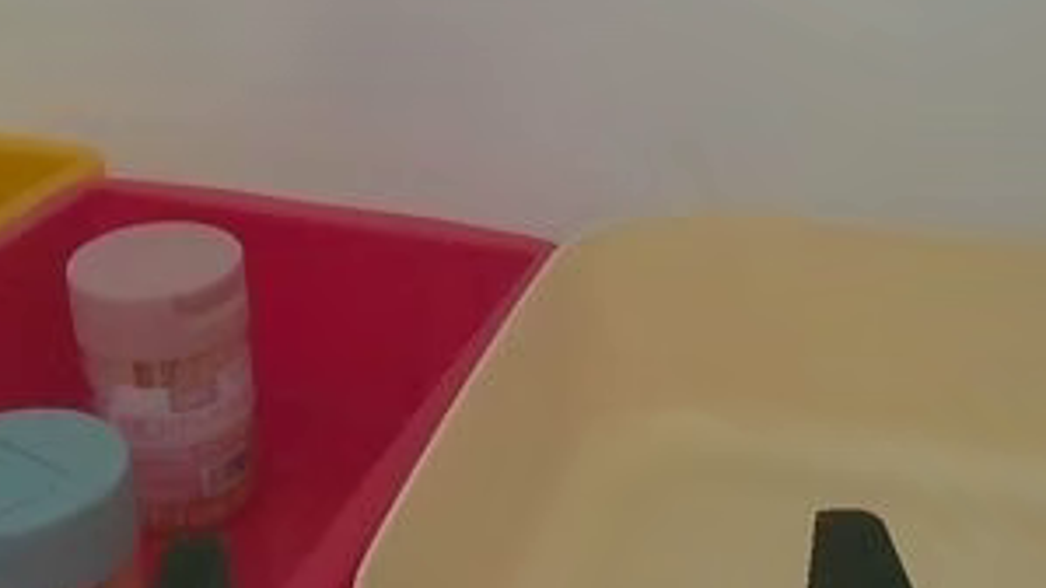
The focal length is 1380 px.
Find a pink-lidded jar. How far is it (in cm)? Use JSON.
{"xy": [162, 299], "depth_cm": 37.1}
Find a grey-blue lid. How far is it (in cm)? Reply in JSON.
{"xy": [15, 509], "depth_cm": 28.3}
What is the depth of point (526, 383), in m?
0.378
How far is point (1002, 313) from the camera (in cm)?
41.8
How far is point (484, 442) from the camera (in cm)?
34.5
